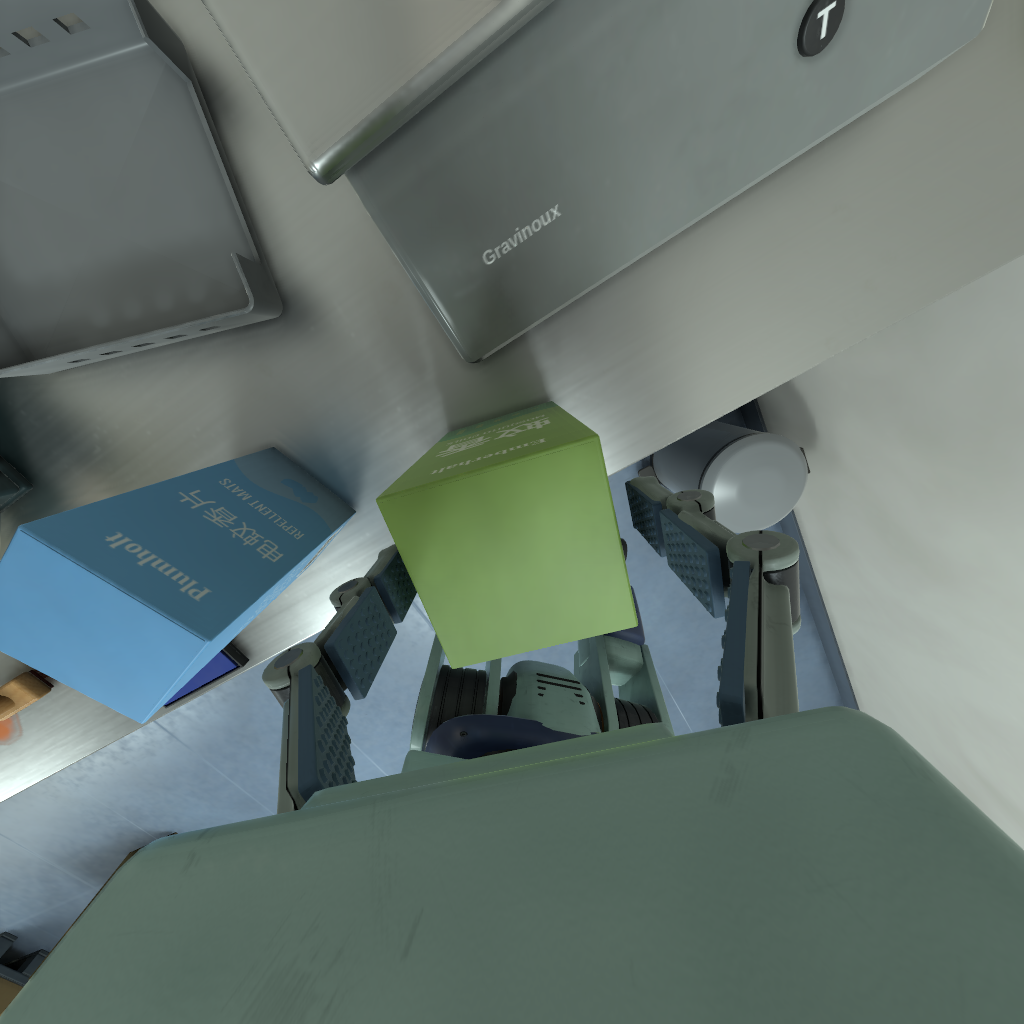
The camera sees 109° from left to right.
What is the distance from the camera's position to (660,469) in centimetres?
113.6

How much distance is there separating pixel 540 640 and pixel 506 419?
15.0 cm

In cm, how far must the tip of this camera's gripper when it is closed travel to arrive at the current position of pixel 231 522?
16.9

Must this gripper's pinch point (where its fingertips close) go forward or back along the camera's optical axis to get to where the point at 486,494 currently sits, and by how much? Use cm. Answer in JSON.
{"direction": "back", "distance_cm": 3.6}

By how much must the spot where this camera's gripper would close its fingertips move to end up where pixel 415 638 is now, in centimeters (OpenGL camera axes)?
(-39.6, -50.0, -131.1)

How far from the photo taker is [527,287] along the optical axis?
0.20 m

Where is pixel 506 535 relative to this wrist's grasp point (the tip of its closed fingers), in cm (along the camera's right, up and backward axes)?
(-0.5, 0.6, 3.0)

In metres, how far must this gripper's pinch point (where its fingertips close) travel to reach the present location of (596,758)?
0.13

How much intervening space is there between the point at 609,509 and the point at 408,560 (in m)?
0.08

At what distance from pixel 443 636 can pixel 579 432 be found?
102mm

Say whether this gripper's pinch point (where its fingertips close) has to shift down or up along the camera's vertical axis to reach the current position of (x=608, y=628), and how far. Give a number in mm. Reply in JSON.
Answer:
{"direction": "down", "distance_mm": 34}

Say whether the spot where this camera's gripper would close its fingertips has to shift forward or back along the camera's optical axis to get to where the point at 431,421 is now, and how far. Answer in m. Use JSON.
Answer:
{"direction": "forward", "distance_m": 0.111}

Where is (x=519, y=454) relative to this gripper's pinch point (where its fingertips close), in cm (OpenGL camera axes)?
(0.0, 3.6, 3.7)

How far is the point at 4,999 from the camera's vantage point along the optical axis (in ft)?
7.27

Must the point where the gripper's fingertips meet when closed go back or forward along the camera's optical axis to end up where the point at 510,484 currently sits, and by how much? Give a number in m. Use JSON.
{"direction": "back", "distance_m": 0.038}

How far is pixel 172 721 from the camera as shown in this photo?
1651 mm

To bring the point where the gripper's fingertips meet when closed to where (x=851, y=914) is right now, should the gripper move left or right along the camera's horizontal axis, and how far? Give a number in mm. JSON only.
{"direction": "right", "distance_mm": 21}

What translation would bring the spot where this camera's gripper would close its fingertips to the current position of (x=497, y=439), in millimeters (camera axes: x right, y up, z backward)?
(-10, 51, -10)

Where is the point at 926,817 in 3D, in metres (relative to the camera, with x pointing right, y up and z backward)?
(0.033, -0.024, -0.029)

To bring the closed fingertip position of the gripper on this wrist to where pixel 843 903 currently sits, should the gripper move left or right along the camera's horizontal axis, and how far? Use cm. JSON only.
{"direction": "right", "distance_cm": 2.1}
